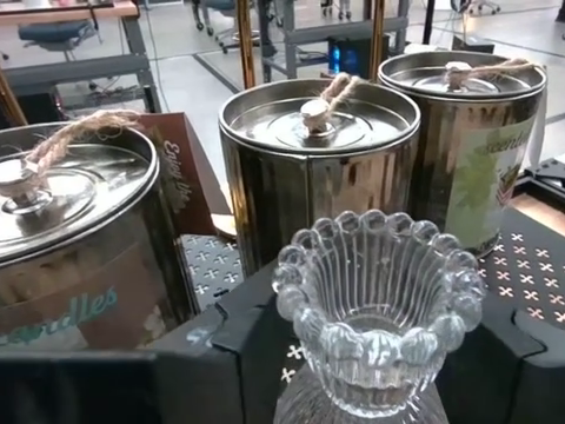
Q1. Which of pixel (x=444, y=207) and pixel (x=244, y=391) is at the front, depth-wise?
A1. Looks like pixel (x=244, y=391).

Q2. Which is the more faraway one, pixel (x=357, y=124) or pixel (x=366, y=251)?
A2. Pixel (x=357, y=124).

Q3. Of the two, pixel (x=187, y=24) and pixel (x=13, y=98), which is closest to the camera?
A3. Pixel (x=13, y=98) is in front.

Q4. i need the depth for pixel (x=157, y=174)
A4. Approximately 11.1 centimetres.

